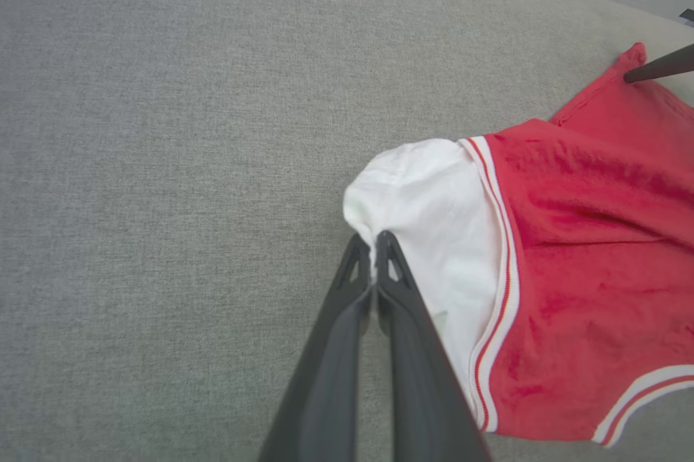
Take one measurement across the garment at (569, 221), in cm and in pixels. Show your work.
Real span ≈ 20.3 cm
Endpoints: (526, 122), (648, 402)
Span in pixels = √((648 - 526)² + (402 - 122)²) = 305 px
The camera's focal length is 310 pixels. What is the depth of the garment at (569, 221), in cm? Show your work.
Depth = focal length · real span / span in pixels = 310 · 20.3 / 305 = 20.6 cm
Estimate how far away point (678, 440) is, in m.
0.20
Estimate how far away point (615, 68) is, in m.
0.29
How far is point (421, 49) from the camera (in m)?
0.24
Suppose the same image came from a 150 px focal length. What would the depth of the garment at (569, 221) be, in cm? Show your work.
Depth = focal length · real span / span in pixels = 150 · 20.3 / 305 = 10.0 cm
